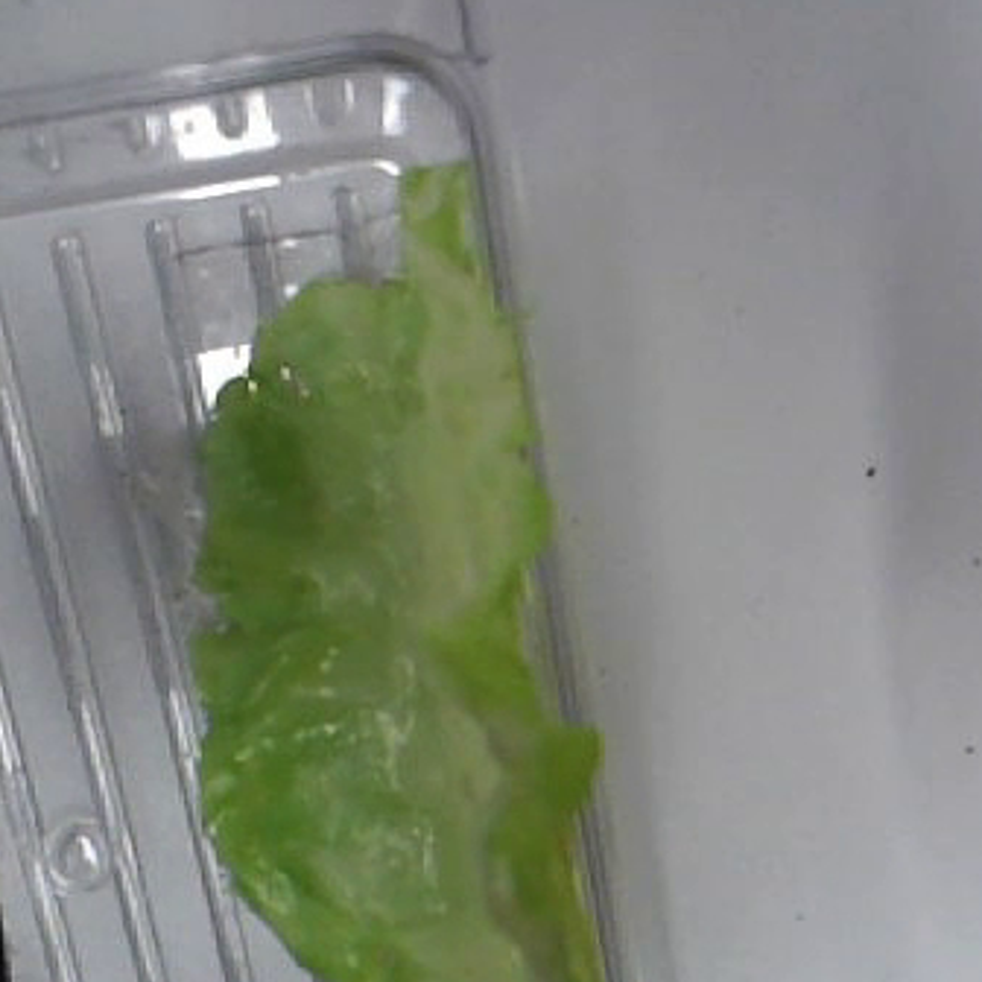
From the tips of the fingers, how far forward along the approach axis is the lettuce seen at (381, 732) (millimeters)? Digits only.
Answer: 53
